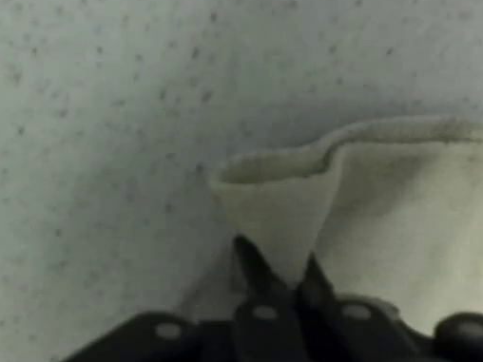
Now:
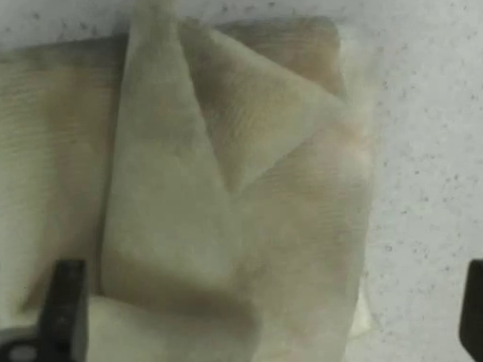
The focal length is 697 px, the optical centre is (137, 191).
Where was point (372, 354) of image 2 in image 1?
out of view
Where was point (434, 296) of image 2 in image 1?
out of view
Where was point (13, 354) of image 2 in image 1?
on the gripper
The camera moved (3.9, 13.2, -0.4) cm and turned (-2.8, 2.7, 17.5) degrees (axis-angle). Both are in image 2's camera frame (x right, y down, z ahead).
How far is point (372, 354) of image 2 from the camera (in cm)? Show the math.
Same point in image 1: out of view, so can't triangulate
Estimated depth ≈ 31.1 cm
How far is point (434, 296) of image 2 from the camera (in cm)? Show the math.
Same point in image 1: out of view, so can't triangulate
Estimated depth ≈ 32.6 cm
